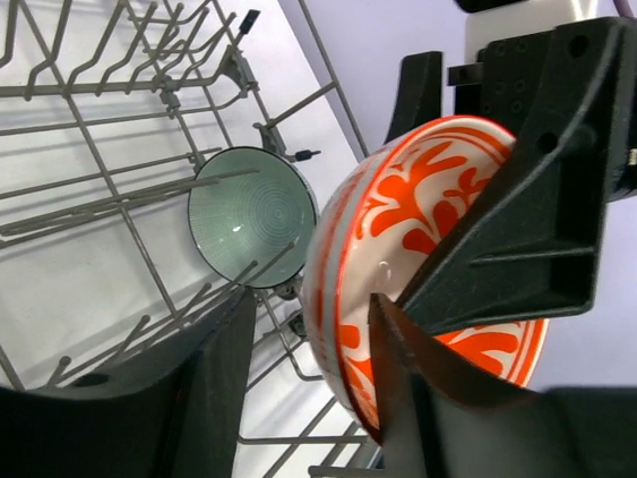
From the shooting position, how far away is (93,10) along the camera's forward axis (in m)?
0.391

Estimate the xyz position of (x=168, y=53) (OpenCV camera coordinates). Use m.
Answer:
(-0.143, -0.176, 0.425)

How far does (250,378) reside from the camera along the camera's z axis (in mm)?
408

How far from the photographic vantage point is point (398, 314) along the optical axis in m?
0.119

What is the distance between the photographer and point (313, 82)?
0.655 m

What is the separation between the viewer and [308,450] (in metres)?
0.435

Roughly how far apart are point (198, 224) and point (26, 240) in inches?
4.82

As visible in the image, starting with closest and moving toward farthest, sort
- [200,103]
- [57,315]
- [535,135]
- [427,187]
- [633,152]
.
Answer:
[535,135] < [427,187] < [633,152] < [57,315] < [200,103]

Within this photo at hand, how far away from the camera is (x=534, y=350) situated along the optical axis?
174 millimetres

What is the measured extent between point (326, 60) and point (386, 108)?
325 millimetres

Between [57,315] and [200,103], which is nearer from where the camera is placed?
[57,315]

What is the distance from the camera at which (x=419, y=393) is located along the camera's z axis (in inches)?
2.80

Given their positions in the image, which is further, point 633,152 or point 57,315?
point 57,315

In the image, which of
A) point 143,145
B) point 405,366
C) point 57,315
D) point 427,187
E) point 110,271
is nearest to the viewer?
point 405,366

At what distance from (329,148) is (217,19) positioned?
0.705 feet

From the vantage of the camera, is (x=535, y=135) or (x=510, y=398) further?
(x=535, y=135)

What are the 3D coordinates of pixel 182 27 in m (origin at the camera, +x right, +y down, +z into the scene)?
(-0.139, -0.217, 0.459)

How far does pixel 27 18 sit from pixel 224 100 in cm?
19.0

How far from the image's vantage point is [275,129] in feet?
1.374

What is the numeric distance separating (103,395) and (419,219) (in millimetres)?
131

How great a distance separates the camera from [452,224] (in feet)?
0.580

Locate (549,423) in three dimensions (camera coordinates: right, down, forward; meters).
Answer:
(0.019, 0.015, 0.035)

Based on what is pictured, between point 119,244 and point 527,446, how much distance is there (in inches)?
14.28
